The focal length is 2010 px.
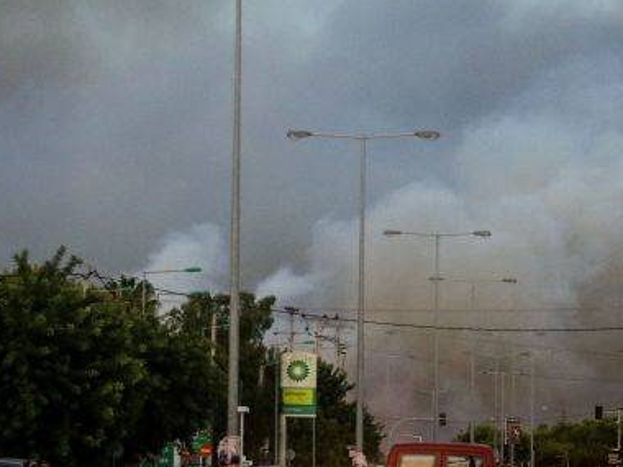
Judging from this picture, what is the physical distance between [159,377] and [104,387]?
7.13 m

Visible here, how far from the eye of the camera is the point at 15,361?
59.4 m

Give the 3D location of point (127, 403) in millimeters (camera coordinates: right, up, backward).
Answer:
(-5896, -5454, -64517)

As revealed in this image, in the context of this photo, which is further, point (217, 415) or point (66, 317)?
point (217, 415)

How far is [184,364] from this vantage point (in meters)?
69.7

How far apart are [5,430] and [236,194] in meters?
17.0

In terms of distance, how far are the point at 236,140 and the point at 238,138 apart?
0.18ft

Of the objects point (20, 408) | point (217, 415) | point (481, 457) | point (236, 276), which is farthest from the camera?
point (217, 415)

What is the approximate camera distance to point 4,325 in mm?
60213

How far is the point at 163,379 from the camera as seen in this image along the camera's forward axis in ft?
225

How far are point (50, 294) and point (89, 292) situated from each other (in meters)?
2.70

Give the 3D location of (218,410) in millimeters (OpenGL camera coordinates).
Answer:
(-3450, -6600, -75084)

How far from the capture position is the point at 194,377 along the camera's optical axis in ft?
231

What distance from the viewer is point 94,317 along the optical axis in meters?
62.6

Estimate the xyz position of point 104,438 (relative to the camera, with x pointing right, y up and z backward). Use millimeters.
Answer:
(-6269, -6198, -61034)

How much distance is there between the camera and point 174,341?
7009 centimetres

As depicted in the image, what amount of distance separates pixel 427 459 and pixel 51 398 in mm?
35418

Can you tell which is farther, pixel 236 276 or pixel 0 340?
pixel 0 340

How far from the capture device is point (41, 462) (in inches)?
2147

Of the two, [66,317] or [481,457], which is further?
[66,317]

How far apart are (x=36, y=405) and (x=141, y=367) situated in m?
4.90

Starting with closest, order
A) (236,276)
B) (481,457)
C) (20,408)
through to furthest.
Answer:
(481,457) → (236,276) → (20,408)

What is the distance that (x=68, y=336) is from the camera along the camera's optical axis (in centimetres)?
6107
